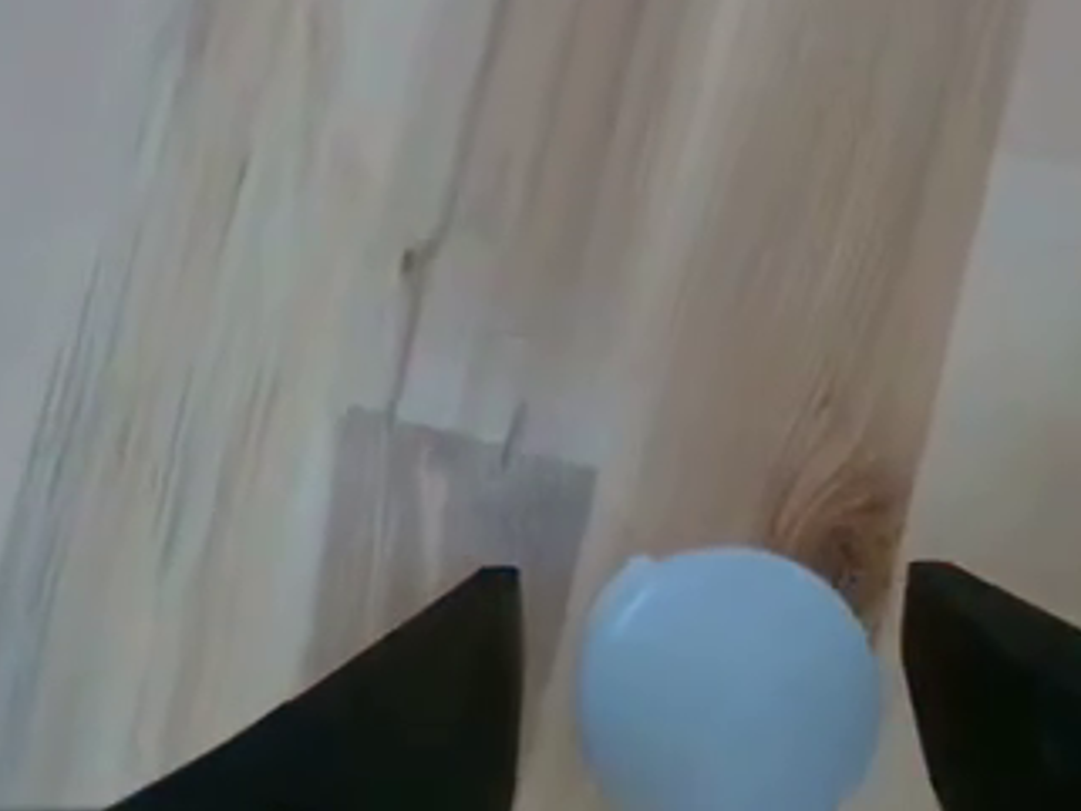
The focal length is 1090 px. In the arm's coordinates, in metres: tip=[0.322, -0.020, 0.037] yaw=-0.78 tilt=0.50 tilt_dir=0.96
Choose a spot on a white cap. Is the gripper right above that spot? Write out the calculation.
White cap: at (725, 698)
Where the gripper would land: (725, 615)
Error right in the picture ≈ 0.001 m
Error up in the picture ≈ -0.006 m
Picture right, in the arm's axes = (cos(yaw), sin(yaw)) = (cos(-0.78), sin(-0.78)) = (0.711, -0.703)
Picture up, in the arm's axes = (-sin(yaw), cos(yaw)) = (0.703, 0.711)
Move = error right × picture right + error up × picture up = 0.001 × (0.711, -0.703) + (-0.006) × (0.703, 0.711) = (-0.004, -0.005) m
Target = tip + move = (0.322, -0.020) + (-0.004, -0.005) = (0.318, -0.025) m
Length of the move = √((-0.004)² + (-0.005)²) = 0.006 m
Lined up (within 0.02 m)? 0.006 < 0.02, so yes
